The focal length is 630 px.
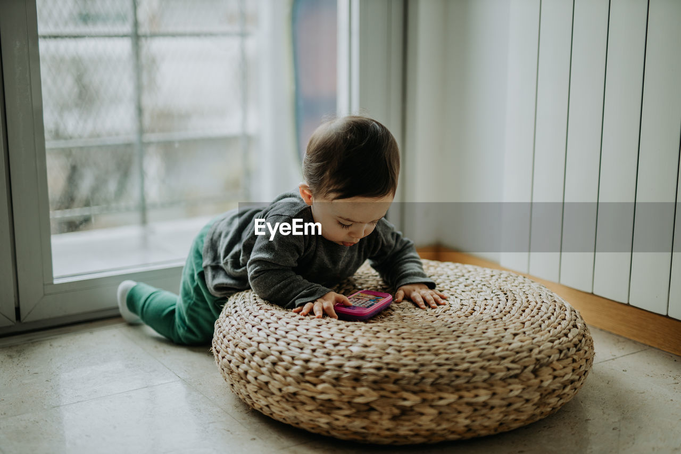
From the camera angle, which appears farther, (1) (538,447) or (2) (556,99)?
(2) (556,99)

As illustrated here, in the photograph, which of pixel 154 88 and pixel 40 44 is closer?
pixel 40 44

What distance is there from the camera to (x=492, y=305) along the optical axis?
111cm

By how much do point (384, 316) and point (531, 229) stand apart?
1.84ft

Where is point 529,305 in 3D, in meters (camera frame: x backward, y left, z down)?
(-1.09, -0.33, 0.14)

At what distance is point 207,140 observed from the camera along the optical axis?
2365mm

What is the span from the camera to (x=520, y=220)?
1.52 m

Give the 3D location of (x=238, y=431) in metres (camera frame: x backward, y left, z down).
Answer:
(-0.95, 0.15, 0.31)

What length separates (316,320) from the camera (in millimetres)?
1007

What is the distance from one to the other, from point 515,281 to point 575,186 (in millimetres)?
277

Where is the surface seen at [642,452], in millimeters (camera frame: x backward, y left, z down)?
(-892, -430, 321)

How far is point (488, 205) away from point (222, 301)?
791mm

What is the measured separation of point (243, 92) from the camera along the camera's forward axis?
2344 mm

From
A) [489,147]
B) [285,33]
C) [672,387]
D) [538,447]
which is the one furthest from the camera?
[285,33]

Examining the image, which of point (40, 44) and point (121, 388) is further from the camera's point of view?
point (40, 44)

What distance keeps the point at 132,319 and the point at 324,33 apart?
3.09 feet

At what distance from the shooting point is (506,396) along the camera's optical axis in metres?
0.86

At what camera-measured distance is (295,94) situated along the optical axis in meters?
1.93

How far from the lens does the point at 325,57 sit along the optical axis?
1.80 m

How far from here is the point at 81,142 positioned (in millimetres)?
2053

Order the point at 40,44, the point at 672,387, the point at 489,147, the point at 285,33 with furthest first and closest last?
the point at 285,33, the point at 489,147, the point at 40,44, the point at 672,387

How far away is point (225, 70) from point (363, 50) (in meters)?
0.81

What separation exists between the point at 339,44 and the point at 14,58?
82 centimetres
